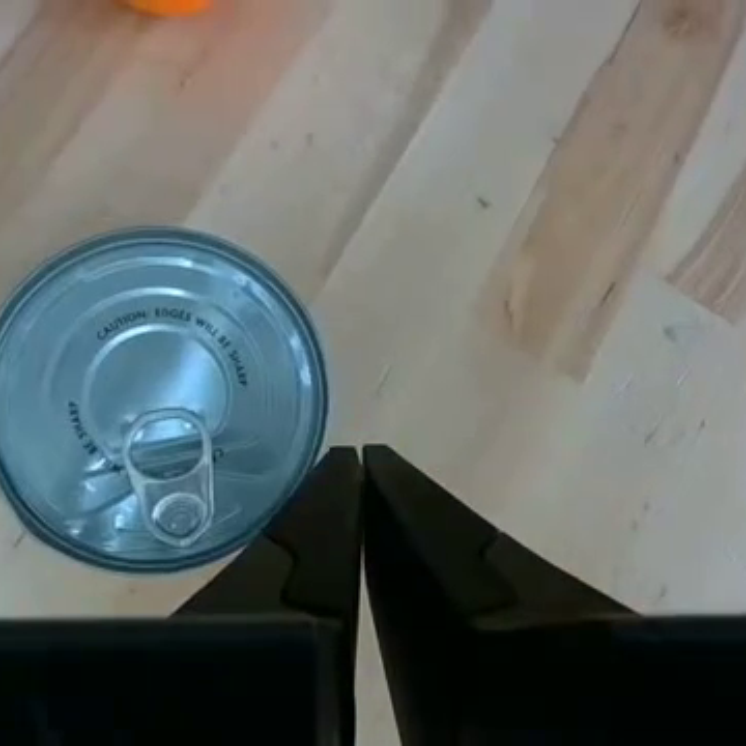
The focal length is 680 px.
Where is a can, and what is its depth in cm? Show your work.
Position in the image: (150, 386)
Opposite edges: (150, 228), (150, 570)
Size in the image = 570 - 228 = 342 px
Actual size ≈ 8.5 cm
Depth = focal length · actual size / size in the image = 680 · 8.5 / 342 = 16.9 cm
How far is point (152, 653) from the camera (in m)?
0.03
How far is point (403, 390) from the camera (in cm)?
20.6
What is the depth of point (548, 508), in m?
0.20
